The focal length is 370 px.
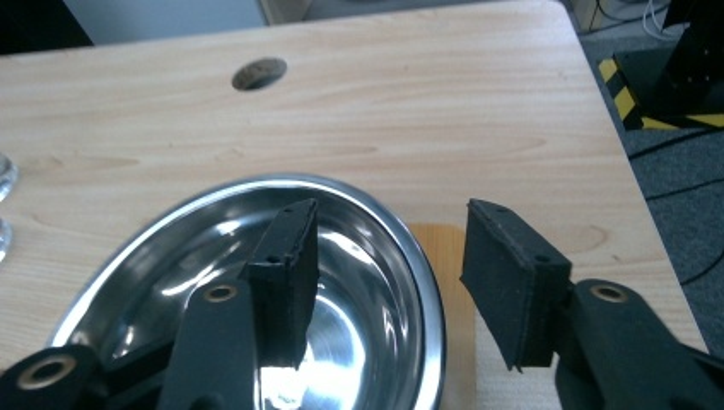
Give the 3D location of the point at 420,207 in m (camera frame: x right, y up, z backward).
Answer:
(0.032, -0.001, -0.199)

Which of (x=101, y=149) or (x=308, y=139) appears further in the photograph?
(x=101, y=149)

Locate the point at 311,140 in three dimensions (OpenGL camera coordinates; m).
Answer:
(-0.033, 0.043, -0.249)

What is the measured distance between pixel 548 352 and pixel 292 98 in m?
0.254

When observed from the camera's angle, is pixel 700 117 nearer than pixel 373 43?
No

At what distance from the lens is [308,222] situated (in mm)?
92

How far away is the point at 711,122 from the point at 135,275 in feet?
4.105

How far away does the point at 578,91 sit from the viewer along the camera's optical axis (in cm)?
23.3

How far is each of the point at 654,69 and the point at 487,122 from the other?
1.181 m

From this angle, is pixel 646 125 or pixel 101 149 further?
pixel 646 125

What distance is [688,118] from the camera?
934 mm

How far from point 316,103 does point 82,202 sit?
17.5cm

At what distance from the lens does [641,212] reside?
6.85 inches

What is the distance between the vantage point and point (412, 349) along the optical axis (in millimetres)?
113

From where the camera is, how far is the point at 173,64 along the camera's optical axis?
0.359m

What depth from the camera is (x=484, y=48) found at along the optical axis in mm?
279

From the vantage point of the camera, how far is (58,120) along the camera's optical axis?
1.080 feet
